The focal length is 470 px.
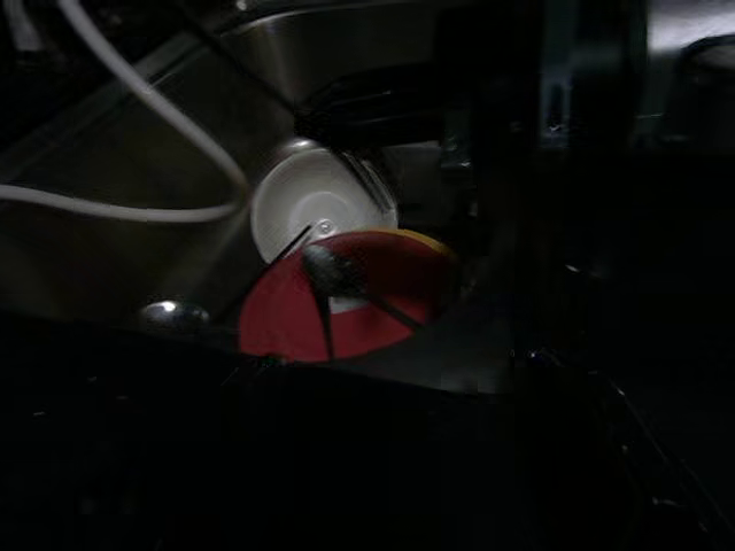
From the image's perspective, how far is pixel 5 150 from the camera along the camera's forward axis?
1.021 feet

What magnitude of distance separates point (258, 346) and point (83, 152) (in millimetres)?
203

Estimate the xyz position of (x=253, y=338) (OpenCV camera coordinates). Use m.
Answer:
(-0.096, 0.056, 0.386)

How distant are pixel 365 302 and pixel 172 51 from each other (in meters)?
0.297

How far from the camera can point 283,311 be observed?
15.74 inches

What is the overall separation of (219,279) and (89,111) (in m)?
0.181

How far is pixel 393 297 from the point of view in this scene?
403 mm

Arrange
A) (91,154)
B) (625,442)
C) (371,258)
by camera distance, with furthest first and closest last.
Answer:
(371,258) > (91,154) > (625,442)

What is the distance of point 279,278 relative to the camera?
1.394 feet

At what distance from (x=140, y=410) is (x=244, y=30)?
1.626 feet

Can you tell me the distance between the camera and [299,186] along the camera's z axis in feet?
1.586

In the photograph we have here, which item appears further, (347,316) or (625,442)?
(347,316)

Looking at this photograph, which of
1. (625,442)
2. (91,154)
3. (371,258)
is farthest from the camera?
(371,258)

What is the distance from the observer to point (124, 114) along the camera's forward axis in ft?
1.240

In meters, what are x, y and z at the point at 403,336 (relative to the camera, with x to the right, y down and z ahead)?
(0.030, 0.053, 0.376)

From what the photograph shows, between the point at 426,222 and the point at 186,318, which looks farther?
the point at 426,222

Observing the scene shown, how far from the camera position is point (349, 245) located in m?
0.445

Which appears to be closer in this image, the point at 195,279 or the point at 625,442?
the point at 625,442

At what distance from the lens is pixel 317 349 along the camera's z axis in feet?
1.219

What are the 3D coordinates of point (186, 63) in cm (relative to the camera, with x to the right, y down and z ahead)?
(-17.2, -19.9, 43.6)

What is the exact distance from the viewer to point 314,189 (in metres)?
0.487

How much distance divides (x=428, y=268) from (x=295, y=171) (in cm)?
17.9

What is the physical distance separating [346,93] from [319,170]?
0.333 meters
